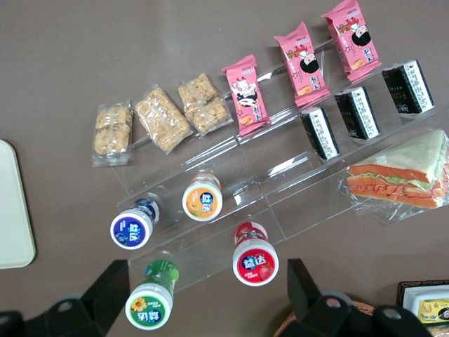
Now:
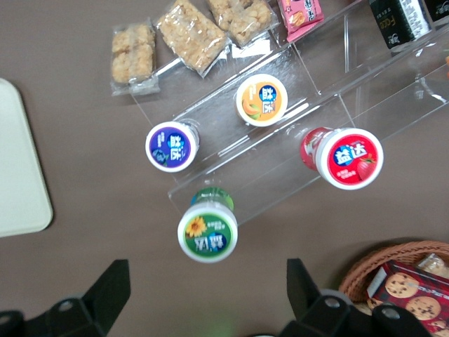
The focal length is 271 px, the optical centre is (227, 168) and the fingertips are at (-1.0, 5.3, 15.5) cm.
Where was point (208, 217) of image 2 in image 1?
[148, 298]
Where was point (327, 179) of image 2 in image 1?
[237, 277]
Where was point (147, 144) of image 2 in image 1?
[112, 227]
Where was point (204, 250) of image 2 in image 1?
[144, 321]
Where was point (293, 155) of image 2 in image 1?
[229, 238]
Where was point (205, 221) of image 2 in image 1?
[146, 301]
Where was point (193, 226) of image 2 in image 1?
[137, 304]
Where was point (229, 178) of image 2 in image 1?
[177, 252]
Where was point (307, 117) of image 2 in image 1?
[239, 211]
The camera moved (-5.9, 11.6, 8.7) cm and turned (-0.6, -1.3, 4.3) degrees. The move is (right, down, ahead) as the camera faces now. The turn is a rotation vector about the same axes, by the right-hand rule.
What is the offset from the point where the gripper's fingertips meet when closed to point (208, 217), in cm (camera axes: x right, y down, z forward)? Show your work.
Match in image 1: (148, 298)
Lens distortion: small
Without the rotation = (148, 298) rotated by (0.6, 1.3, -4.3) degrees = (165, 299)
Parallax in y = 299 - 217 = 82 px
Pixels from centre = 299 - 168 = 131 px
Depth = (focal length * move down - pixels from centre * move ahead) / parallax = (271 * 11.6 - 131 * 8.7) / 82 = (3143.6 - 1139.7) / 82 = 2003.9 / 82 = 24.4 cm
Right of the camera = (x - centre x) * depth / focal length = (208 - 227) * 24.4 / 271 = -1.7 cm
Down from the camera = (y - centre y) * depth / focal length = (217 - 168) * 24.4 / 271 = 4.4 cm
Offset = (right, down, depth) - fingertips = (-1.7, 4.4, 24.4) - (-1.0, 5.3, 15.5) = (-0.7, -0.9, 8.9) cm
Would the fingertips close on that exact spot? no
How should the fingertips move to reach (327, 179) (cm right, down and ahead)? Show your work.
Match in image 1: (237, 277)
Lens distortion: small
Without the rotation = (237, 277) rotated by (0.6, 1.3, -4.3) degrees = (251, 273)
Parallax in y = 273 - 179 = 94 px
Pixels from centre = 273 - 168 = 105 px
Depth = (focal length * move down - pixels from centre * move ahead) / parallax = (271 * 11.6 - 105 * 8.7) / 94 = (3143.6 - 913.5) / 94 = 2230.1 / 94 = 23.7 cm
Right of the camera = (x - centre x) * depth / focal length = (327 - 227) * 23.7 / 271 = 8.7 cm
Down from the camera = (y - centre y) * depth / focal length = (179 - 168) * 23.7 / 271 = 1.0 cm
Offset = (right, down, depth) - fingertips = (8.7, 1.0, 23.7) - (-1.0, 5.3, 15.5) = (9.7, -4.3, 8.2) cm
Would the fingertips close on that exact spot? no
